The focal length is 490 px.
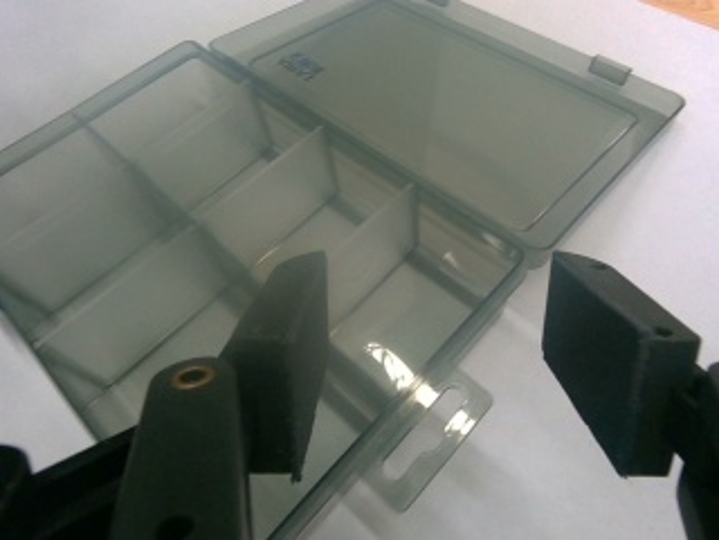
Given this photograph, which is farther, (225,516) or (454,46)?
(454,46)

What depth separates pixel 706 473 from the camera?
6.1cm

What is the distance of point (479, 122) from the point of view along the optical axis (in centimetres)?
24.5

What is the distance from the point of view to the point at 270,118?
0.240 metres

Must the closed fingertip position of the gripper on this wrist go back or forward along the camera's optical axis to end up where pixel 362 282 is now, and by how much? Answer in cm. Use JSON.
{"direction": "forward", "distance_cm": 8.1}

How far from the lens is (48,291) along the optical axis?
206 mm

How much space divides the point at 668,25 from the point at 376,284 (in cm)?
23.5

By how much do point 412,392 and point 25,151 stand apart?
0.637ft

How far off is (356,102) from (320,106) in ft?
0.063

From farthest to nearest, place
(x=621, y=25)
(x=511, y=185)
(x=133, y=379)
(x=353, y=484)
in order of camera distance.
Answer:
1. (x=621, y=25)
2. (x=511, y=185)
3. (x=133, y=379)
4. (x=353, y=484)

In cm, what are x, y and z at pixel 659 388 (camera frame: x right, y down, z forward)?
(4.5, 1.8, 6.9)

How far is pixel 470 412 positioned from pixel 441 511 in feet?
0.113

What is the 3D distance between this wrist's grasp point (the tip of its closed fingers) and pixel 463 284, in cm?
9.2

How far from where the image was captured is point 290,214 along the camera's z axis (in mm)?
215

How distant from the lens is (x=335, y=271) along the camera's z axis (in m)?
0.174

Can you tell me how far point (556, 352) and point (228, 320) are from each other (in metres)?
0.142

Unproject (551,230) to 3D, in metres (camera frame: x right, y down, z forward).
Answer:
(0.084, -0.017, 0.208)

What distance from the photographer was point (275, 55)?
0.271m

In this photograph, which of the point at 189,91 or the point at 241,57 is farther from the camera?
the point at 241,57

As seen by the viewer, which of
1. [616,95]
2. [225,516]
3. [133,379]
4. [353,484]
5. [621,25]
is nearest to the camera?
[225,516]

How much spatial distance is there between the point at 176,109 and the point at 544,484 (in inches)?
9.32

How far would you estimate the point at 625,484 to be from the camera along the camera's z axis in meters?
0.155

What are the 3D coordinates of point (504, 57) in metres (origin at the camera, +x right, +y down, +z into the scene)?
(0.082, -0.119, 0.268)

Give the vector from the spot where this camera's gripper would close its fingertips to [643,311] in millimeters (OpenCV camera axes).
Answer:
(28, 0, -37)

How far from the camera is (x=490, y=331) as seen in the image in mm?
188

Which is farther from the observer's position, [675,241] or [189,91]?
[189,91]

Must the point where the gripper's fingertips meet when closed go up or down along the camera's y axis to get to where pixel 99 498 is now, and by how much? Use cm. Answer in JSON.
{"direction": "down", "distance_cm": 2.3}
